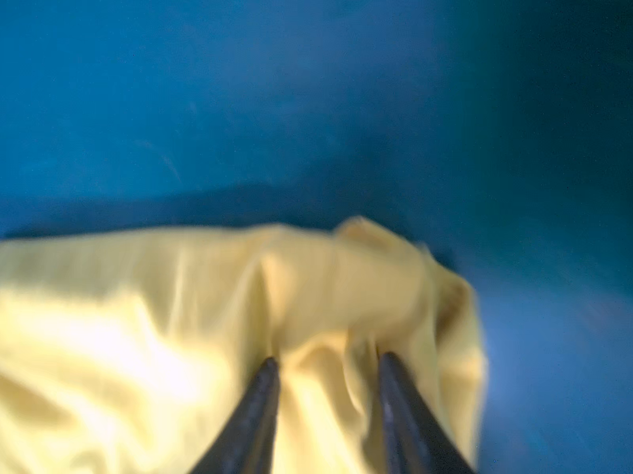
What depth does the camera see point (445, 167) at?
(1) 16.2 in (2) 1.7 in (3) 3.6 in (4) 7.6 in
3

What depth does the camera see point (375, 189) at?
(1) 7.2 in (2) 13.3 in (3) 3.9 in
3

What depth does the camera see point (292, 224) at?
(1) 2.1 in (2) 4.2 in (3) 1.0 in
2

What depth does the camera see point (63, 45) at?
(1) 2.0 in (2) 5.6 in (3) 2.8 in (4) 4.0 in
4

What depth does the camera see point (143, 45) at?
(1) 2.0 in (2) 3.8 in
2

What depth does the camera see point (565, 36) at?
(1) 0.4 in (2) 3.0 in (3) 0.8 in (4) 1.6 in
2

